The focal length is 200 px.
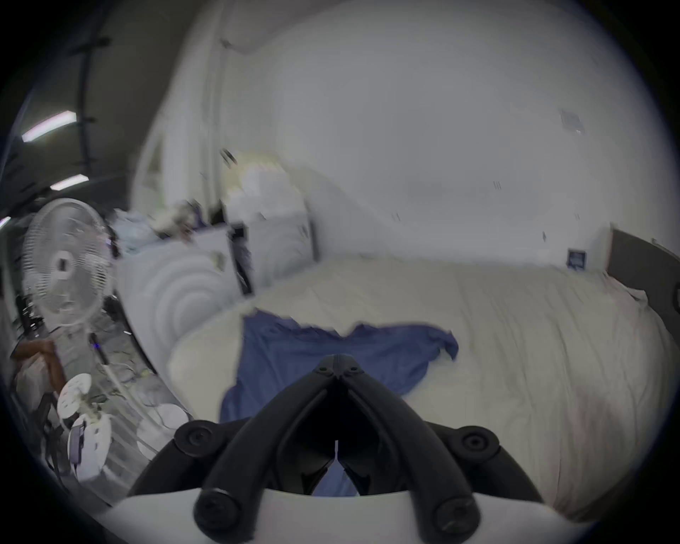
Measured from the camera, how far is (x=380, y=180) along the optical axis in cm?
118.2

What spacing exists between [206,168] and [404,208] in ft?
5.557

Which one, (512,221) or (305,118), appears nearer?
(512,221)

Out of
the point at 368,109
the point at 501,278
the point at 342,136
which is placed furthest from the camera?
the point at 342,136

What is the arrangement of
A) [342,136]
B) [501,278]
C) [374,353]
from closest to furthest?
[374,353] < [501,278] < [342,136]

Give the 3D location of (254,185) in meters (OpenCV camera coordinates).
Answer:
(-0.487, -0.497, 1.004)

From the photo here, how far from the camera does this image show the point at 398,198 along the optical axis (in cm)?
117.0

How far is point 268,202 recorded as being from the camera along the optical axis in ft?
3.590

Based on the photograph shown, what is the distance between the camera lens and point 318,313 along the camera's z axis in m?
0.650

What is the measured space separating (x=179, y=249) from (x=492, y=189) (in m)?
1.580

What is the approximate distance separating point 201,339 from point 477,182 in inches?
59.05

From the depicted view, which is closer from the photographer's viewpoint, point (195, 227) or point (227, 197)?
point (195, 227)

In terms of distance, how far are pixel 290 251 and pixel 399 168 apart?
86.0 cm

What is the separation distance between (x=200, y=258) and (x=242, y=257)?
0.265 m

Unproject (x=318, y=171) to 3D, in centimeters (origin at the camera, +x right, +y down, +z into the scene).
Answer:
(-16.0, -74.8, 136.7)

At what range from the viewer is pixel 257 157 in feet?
3.773

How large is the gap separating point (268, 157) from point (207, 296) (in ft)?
3.429

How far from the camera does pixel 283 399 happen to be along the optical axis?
0.067 metres

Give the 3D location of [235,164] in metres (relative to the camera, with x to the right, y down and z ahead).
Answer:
(-0.690, -0.715, 1.082)

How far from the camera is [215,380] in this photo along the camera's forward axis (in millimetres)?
391

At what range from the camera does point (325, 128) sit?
47.72 inches

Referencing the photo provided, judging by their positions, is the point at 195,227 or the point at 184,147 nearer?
the point at 195,227

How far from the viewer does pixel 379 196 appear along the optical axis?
122.6cm
